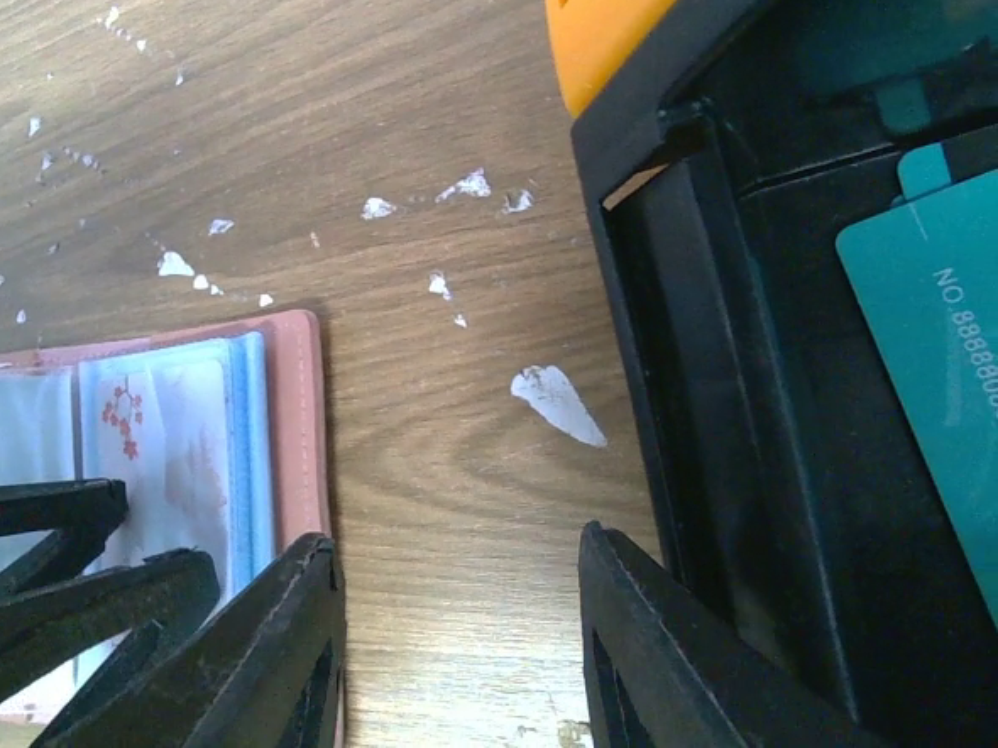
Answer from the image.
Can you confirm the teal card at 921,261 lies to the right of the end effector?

yes

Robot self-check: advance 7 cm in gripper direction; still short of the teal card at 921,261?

no

